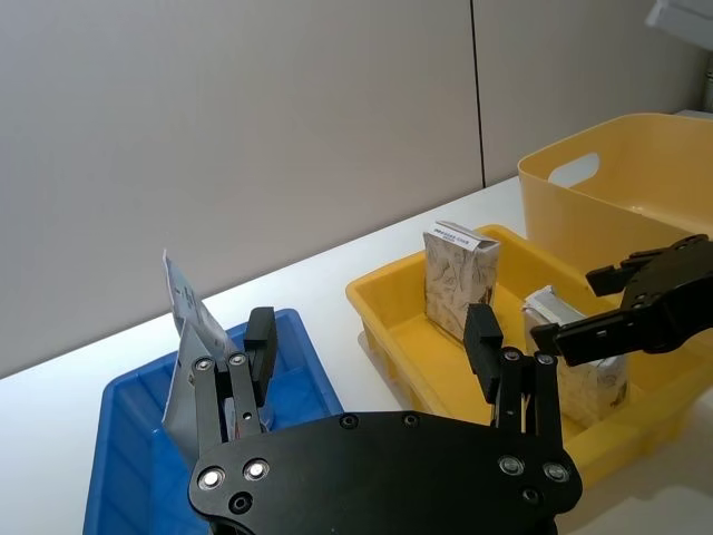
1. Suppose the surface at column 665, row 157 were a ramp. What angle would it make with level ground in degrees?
approx. 90 deg
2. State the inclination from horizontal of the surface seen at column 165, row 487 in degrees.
approx. 7 deg
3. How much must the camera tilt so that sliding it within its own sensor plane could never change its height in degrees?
approx. 57 deg
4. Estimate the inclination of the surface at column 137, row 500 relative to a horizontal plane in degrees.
approx. 84 deg
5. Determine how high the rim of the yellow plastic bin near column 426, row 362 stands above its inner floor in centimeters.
approx. 7 cm
